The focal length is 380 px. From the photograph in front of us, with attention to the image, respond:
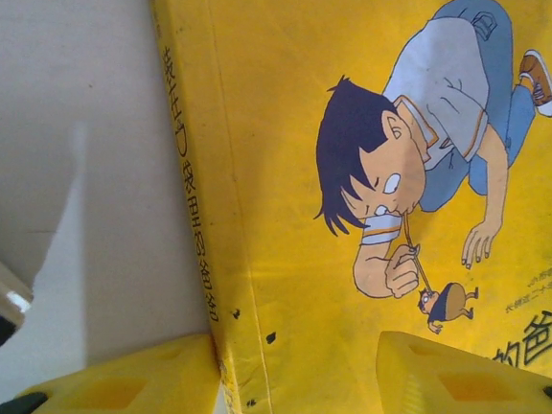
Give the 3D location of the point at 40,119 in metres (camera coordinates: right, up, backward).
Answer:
(-0.045, 0.017, -0.072)

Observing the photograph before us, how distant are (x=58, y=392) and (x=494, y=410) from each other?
0.072 meters

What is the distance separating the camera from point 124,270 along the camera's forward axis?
83 millimetres

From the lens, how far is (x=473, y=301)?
120 millimetres

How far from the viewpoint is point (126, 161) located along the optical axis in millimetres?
81

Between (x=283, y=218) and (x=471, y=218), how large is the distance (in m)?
0.065

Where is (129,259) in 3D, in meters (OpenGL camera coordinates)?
(-0.032, -0.011, -0.083)

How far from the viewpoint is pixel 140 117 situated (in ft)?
0.265

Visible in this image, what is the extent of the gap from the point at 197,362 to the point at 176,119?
53mm

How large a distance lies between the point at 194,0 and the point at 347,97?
39 millimetres

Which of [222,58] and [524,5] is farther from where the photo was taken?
[524,5]

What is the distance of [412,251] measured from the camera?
0.106 metres

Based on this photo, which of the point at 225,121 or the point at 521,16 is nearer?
the point at 225,121

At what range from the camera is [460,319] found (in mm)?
119

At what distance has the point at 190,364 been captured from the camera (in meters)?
0.078

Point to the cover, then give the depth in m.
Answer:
(362, 106), 0.092 m

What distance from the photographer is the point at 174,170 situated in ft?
0.281
